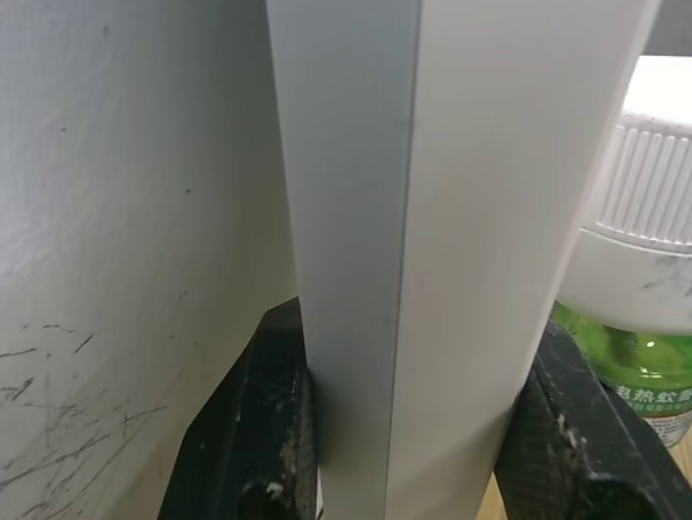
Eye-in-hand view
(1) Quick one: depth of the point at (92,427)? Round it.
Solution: The depth is 0.08 m.
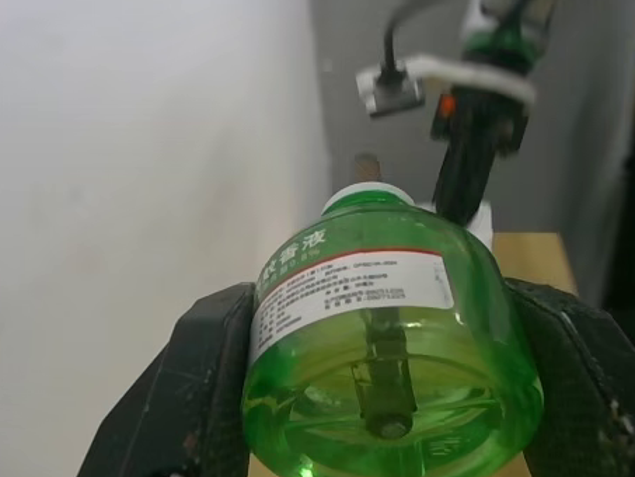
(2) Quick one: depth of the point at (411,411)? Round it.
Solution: The depth is 0.07 m.
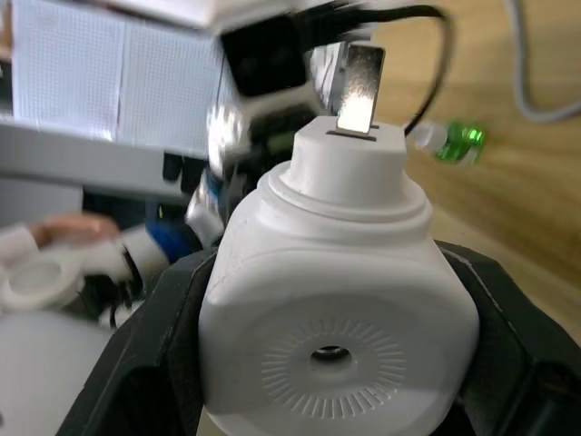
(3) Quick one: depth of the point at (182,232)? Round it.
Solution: The depth is 0.37 m.
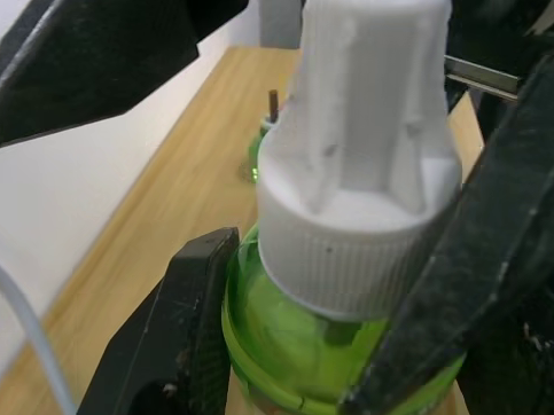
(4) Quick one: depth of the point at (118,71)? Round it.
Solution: The depth is 0.08 m.
